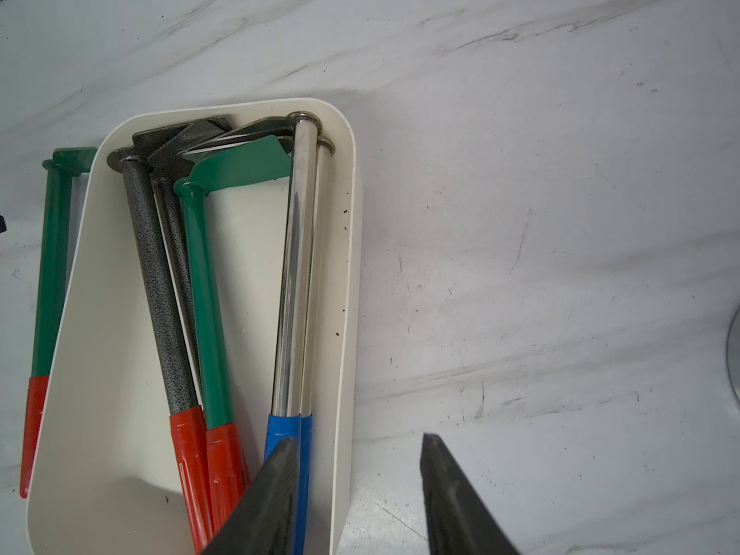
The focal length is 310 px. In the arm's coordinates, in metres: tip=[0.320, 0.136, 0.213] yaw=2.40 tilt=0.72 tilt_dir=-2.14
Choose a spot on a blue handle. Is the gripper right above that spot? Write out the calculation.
Blue handle: at (306, 419)
Spot straight below the gripper: (391, 391)
Offset right in the image ≈ -0.072 m
Offset up in the image ≈ -0.020 m
Image right, in the arm's axes = (cos(yaw), sin(yaw)) = (cos(2.40), sin(2.40)) = (-0.737, 0.675)
Image up, in the arm's axes = (-sin(yaw), cos(yaw)) = (-0.675, -0.737)
Move = offset right × image right + offset up × image up = -0.072 × (-0.737, 0.675) + (-0.020) × (-0.675, -0.737) = (0.067, -0.034) m
New position = tip + move = (0.320, 0.136) + (0.067, -0.034) = (0.387, 0.102) m
Length of the move = √(0.067² + (-0.034)²) = 0.075 m
Lined up (within 0.02 m)? 0.075 ≥ 0.02, so no
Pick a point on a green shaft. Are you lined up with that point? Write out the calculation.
Green shaft: at (211, 342)
Spot straight below the gripper: (391, 391)
Offset right in the image ≈ -0.160 m
Offset up in the image ≈ 0.040 m
Image right, in the arm's axes = (cos(yaw), sin(yaw)) = (cos(2.40), sin(2.40)) = (-0.737, 0.675)
Image up, in the arm's axes = (-sin(yaw), cos(yaw)) = (-0.675, -0.737)
Move = offset right × image right + offset up × image up = -0.160 × (-0.737, 0.675) + 0.040 × (-0.675, -0.737) = (0.091, -0.137) m
New position = tip + move = (0.320, 0.136) + (0.091, -0.137) = (0.411, -0.001) m
Length of the move = √(0.091² + (-0.137)²) = 0.164 m
Lined up (within 0.02 m)? 0.164 ≥ 0.02, so no
